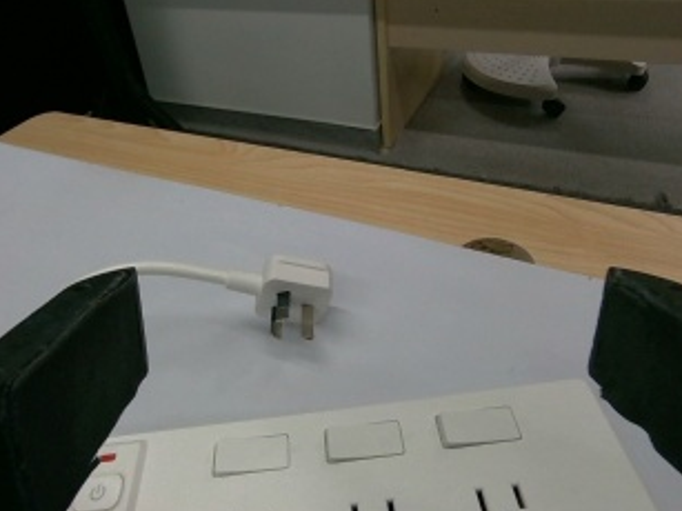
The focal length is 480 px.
Which of the point at (480, 447) and the plug at (296, 289) is the camera farther from?
(1) the point at (480, 447)
(2) the plug at (296, 289)

2

depth from camera for the point at (238, 443)
(1) 11.2 centimetres
(2) 19.0 centimetres

2

please estimate depth for the point at (258, 47)
(1) 149.9 centimetres
(2) 84.8 centimetres
(3) 47.9 centimetres

1

